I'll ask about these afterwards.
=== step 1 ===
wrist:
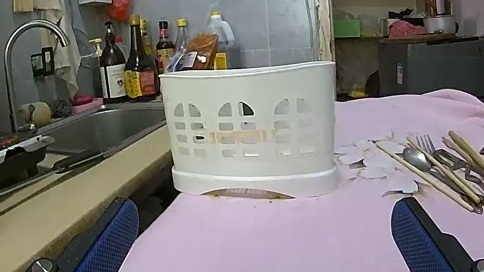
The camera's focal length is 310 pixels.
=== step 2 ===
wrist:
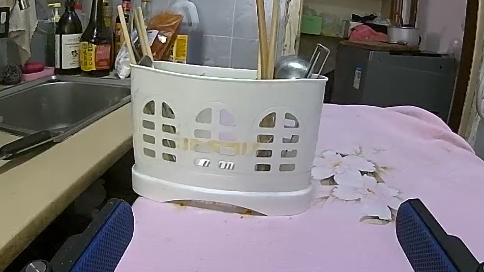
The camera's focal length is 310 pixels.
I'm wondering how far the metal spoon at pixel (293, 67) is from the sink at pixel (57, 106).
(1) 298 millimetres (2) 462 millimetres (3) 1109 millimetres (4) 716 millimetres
4

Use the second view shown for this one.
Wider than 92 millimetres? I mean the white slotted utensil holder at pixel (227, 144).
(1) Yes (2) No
1

